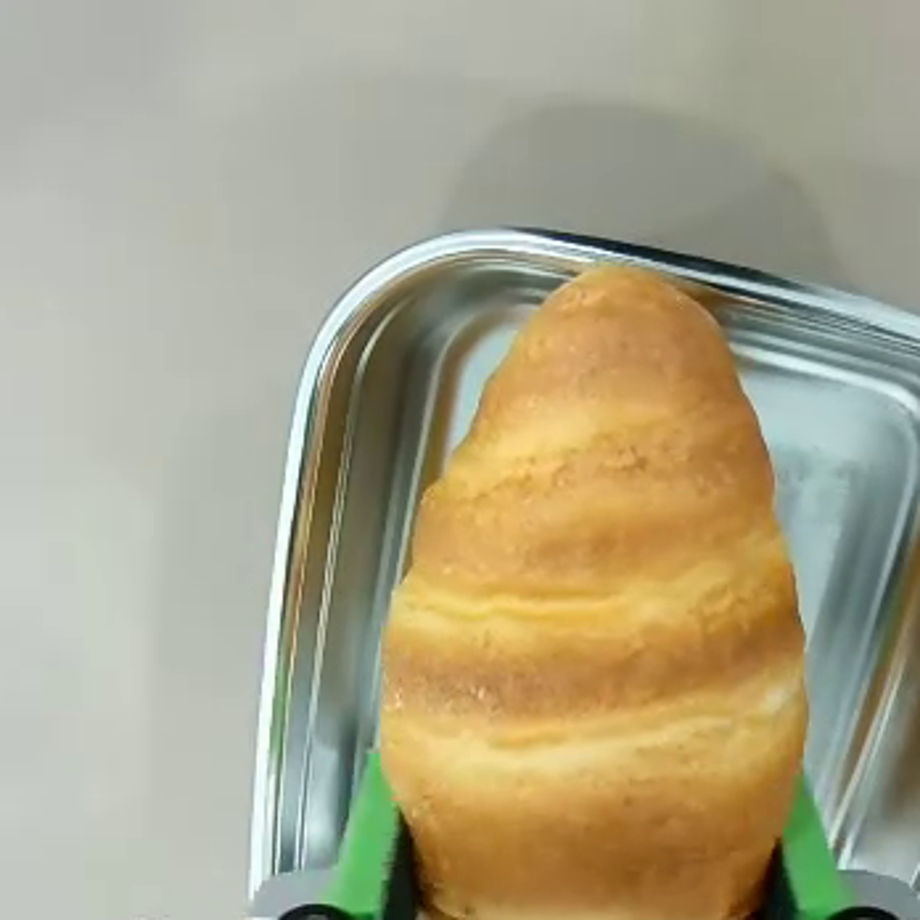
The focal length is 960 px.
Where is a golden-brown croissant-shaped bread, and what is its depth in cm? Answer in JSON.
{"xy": [596, 712], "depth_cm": 11.2}
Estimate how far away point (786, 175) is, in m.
0.17
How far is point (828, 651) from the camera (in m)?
0.20
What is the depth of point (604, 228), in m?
0.18
